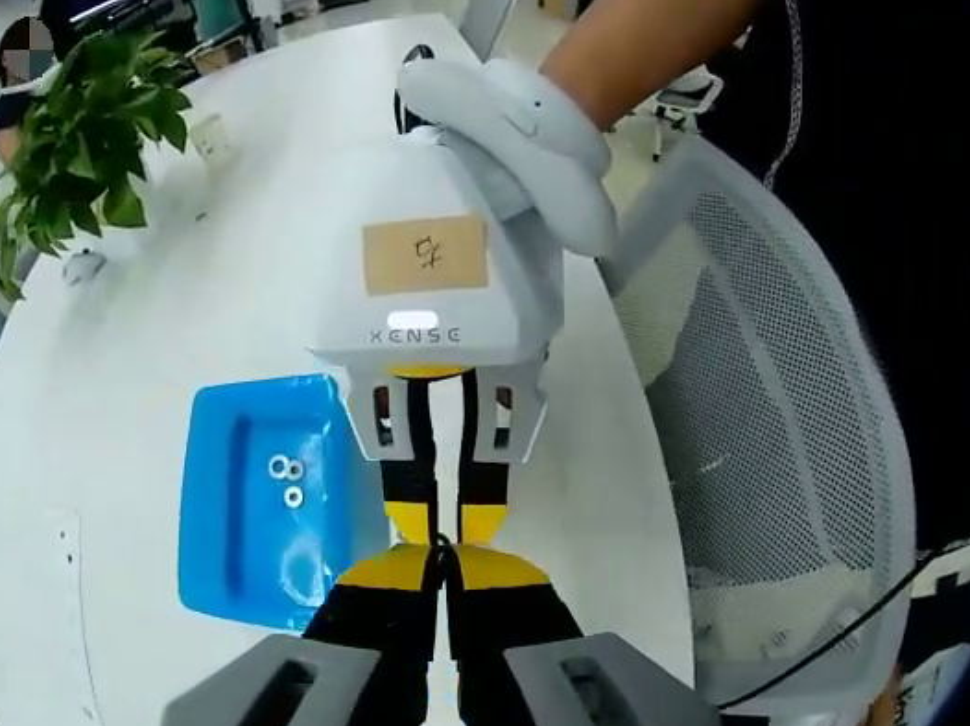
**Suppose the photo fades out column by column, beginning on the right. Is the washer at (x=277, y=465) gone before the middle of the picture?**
no

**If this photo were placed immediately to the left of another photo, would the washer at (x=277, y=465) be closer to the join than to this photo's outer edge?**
no

